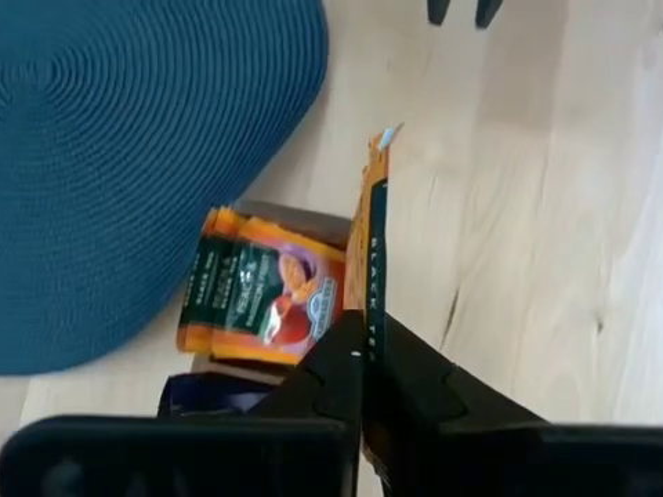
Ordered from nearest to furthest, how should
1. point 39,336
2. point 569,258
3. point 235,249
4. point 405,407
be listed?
point 405,407 → point 235,249 → point 39,336 → point 569,258

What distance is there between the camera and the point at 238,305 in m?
0.208

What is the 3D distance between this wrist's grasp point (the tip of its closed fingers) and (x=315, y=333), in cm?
12.8

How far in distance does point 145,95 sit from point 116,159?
46 millimetres

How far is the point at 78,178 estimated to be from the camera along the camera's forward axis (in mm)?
270

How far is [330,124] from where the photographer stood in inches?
11.36

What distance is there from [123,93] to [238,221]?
0.145m

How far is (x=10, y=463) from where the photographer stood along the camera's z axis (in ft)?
0.114

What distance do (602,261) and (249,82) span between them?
9.72 inches

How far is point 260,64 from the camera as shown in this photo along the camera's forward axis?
286 mm

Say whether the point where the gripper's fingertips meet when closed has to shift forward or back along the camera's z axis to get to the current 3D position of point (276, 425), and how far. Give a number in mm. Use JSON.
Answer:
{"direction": "back", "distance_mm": 74}

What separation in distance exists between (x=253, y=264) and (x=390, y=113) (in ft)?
0.470

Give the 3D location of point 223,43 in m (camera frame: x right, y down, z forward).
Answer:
(-0.071, -0.134, 0.289)

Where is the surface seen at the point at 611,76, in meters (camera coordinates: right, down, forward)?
(0.181, -0.112, 0.299)

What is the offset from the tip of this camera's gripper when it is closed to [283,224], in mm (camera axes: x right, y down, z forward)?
(-28, -32, 106)

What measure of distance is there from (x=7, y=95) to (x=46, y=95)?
2.6 centimetres

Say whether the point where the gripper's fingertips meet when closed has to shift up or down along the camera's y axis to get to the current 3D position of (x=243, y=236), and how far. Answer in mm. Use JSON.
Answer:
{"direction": "up", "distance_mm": 26}

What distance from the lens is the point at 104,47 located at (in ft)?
0.937

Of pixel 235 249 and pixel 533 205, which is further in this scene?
pixel 533 205

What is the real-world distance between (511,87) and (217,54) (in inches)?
7.58

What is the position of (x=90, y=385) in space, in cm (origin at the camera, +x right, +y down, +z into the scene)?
(-14.4, 8.2, 25.7)

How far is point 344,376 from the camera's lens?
0.234 feet

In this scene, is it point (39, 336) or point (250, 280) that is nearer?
point (250, 280)

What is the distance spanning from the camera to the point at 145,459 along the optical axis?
3.5 cm

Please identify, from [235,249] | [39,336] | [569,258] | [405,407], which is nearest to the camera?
[405,407]

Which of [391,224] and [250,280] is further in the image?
[391,224]

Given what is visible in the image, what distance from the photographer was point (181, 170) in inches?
10.76
